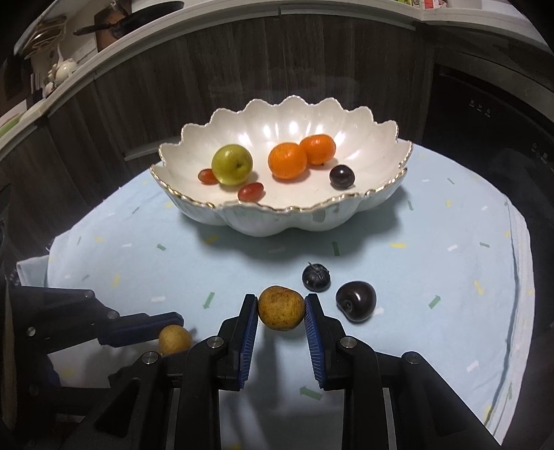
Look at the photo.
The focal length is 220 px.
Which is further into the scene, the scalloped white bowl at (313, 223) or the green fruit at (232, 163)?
green fruit
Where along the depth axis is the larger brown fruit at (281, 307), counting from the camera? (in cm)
10.3
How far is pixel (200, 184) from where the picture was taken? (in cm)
25.3
